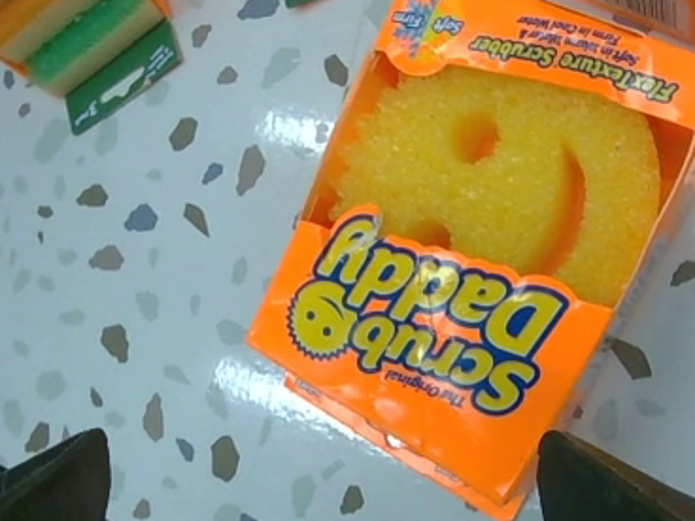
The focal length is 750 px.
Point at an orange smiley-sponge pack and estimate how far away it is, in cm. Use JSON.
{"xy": [522, 142], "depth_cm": 21.4}
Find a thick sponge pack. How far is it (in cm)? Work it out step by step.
Location: (533, 178)
Opposite edges: (362, 119), (653, 218)
Size in the image = √((653 − 362)² + (218 − 119)²) = 307 px
Real size ≈ 9.4 cm
Distance from the camera = focal length × real size ÷ size in the image = 750 × 9.4 ÷ 307 = 23.0 cm
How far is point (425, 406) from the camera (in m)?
0.226
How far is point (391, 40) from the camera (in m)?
0.229
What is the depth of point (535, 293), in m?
0.210
